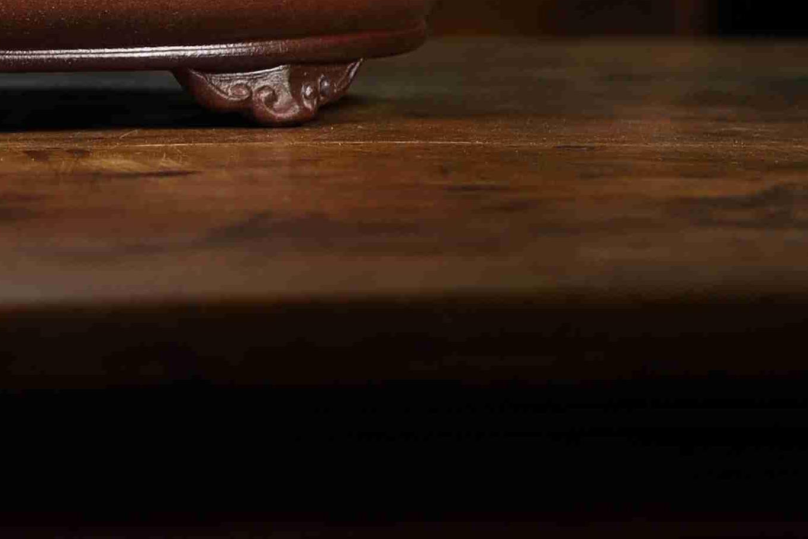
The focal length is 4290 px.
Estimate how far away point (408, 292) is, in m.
0.870
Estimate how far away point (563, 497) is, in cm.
89.2
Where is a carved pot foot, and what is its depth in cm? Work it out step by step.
Location: (271, 89)
Edges: (187, 90), (350, 87)
Apparent span = √((350 − 187)² + (90 − 87)²) = 163 px
Physical span ≈ 4.0 cm
Distance = focal length × physical span / apparent span = 4290 × 4.0 / 163 = 105.3 cm
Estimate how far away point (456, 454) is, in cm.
89.2
